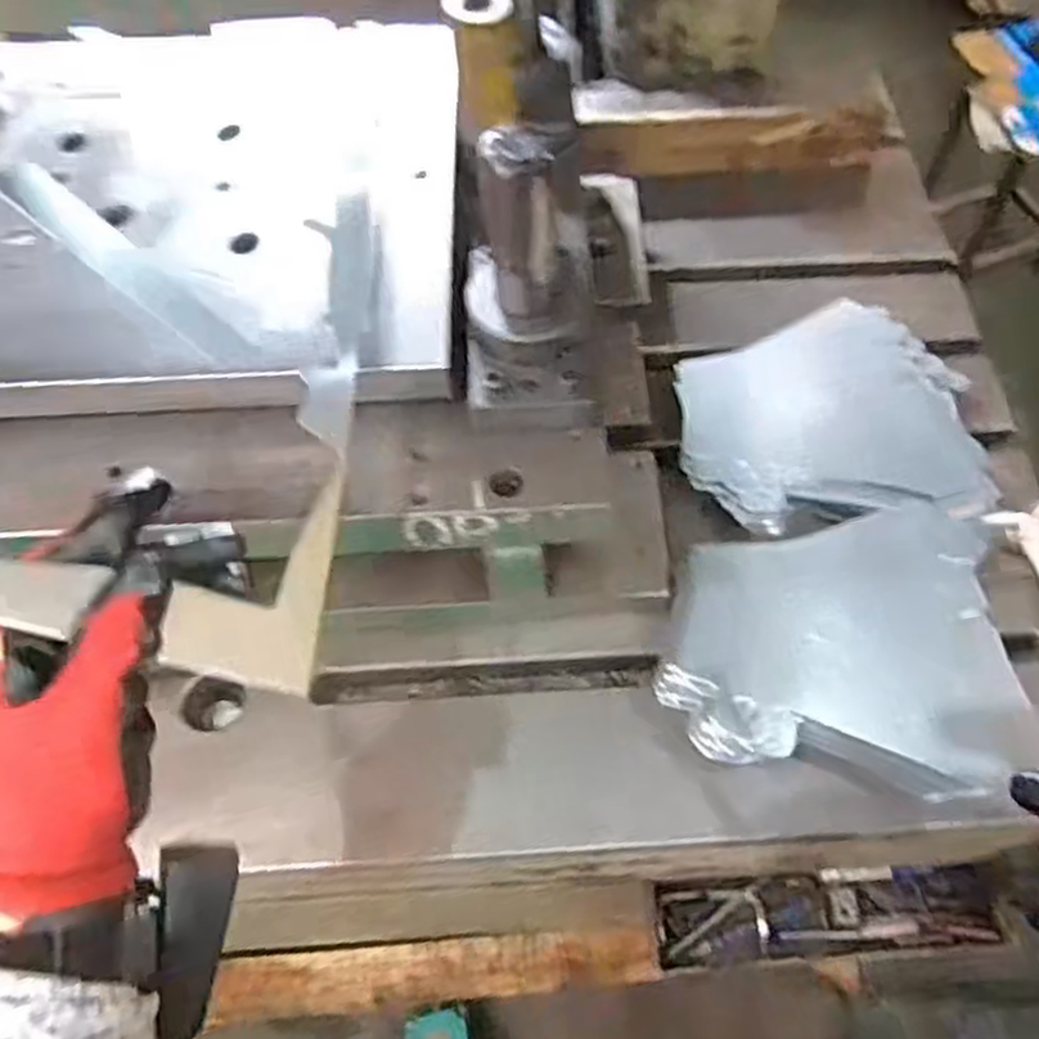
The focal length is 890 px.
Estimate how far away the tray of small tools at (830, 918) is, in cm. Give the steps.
Edges: (657, 927), (995, 900)
Real size ≈ 30.2 cm
Size in pixels = sqrt((995 - 657)^2 + (927 - 900)^2) = 339 px
Distance from the camera = focal length * real size / size in pixels = 890 * 30.2 / 339 = 79.3 cm
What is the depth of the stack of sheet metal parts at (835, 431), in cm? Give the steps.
Edges: (680, 452), (986, 452)
Real size ≈ 25.5 cm
Size in pixels = 986 - 680 = 306 px
Distance from the camera = focal length * real size / size in pixels = 890 * 25.5 / 306 = 74.2 cm
